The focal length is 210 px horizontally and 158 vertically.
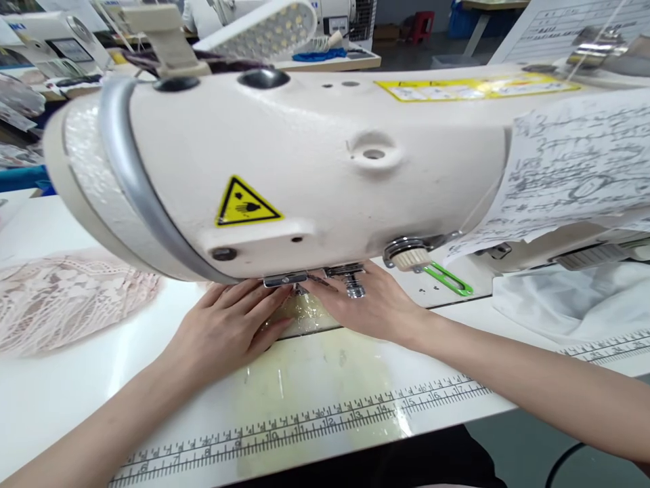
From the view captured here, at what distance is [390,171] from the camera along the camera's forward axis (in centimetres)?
6.9

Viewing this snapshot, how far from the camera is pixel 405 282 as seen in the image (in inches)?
10.98

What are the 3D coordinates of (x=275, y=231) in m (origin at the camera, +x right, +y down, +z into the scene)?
(-0.016, -0.006, 0.072)

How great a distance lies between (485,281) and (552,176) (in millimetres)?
251

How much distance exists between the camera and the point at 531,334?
235mm

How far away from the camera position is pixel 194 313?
21.9 centimetres

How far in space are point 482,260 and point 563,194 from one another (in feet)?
0.795

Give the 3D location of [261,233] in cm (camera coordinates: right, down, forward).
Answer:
(-2.1, -0.5, 7.1)

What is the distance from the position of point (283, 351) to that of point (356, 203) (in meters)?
0.238

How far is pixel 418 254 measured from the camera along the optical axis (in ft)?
0.288

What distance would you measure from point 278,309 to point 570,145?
276 millimetres

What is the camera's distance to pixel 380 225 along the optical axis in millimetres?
83

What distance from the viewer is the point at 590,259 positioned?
19.7cm

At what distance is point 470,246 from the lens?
0.133 m

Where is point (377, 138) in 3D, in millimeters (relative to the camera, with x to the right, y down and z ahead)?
(16, -44, 68)

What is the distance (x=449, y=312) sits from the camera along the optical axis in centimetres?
25.7
